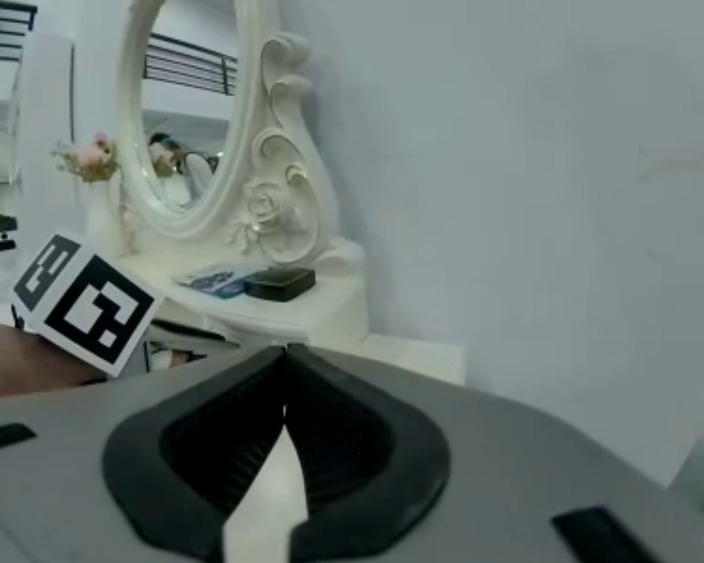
The camera is separated from the spot at pixel [297, 186] by 34.3 cm.
Depth-wise, of the spot at pixel [447, 288] and the spot at pixel [156, 291], the nearer is the spot at pixel [156, 291].
Measured from the camera, the spot at pixel [36, 139] is 63.4 cm away.
